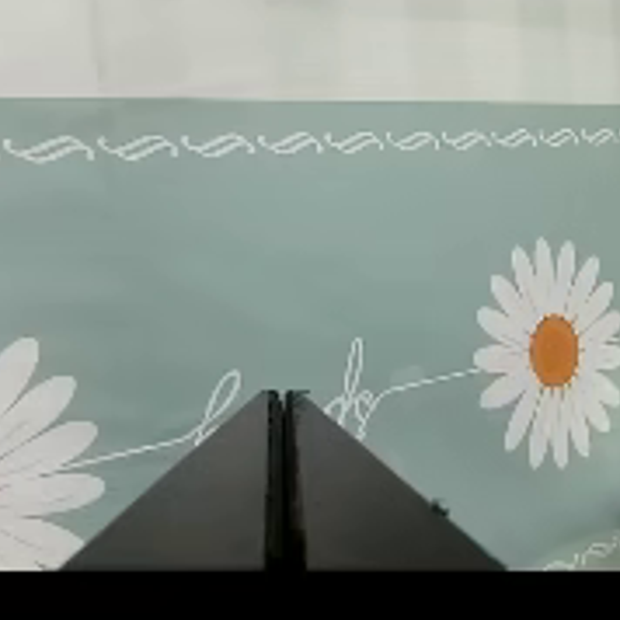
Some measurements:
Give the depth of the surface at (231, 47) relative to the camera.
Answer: roughly 34.3 centimeters
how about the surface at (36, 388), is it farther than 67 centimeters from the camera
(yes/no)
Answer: no
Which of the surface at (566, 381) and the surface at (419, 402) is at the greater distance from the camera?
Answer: the surface at (566, 381)
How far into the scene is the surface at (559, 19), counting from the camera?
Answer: roughly 45.8 centimeters
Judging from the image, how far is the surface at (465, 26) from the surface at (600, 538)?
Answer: roughly 28.7 centimeters
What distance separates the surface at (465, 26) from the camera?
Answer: roughly 41.9 centimeters
